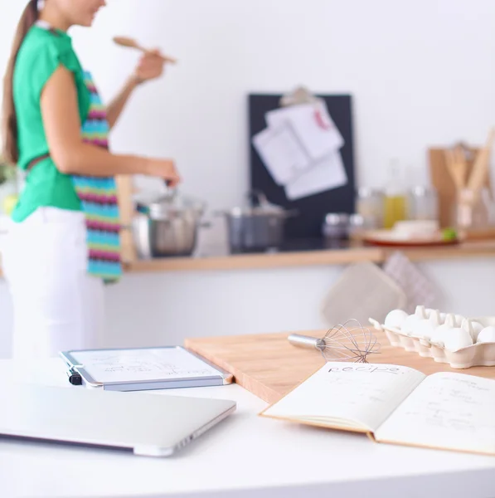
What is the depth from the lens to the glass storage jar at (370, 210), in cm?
493.9
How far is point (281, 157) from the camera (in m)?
4.942
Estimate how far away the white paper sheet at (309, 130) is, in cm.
498.7
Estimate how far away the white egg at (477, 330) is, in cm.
200.1
